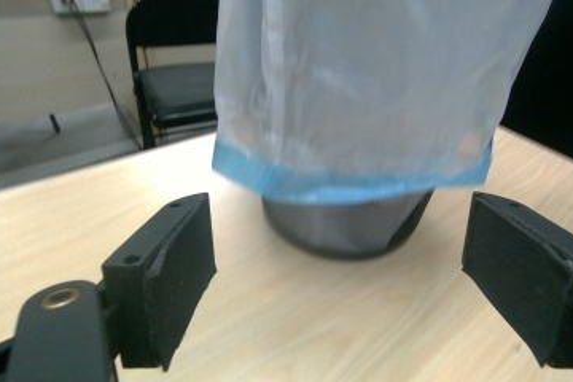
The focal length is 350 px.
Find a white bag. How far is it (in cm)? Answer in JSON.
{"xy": [363, 83], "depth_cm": 21.5}
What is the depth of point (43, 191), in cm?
39.6
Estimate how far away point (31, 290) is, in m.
0.299
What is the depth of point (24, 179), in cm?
135.2
